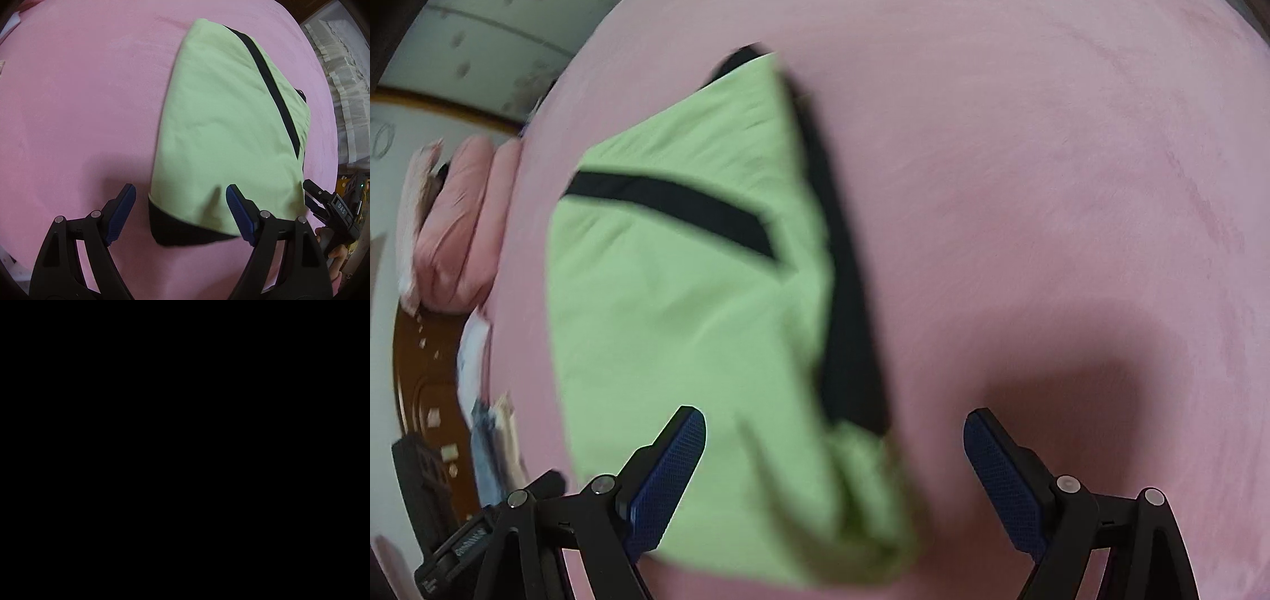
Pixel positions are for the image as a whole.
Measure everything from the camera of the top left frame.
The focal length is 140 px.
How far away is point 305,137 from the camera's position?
23.5 centimetres

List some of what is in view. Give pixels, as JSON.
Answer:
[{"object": "folded light-green garment", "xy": [227, 129]}, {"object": "pink bed cover", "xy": [81, 92]}]
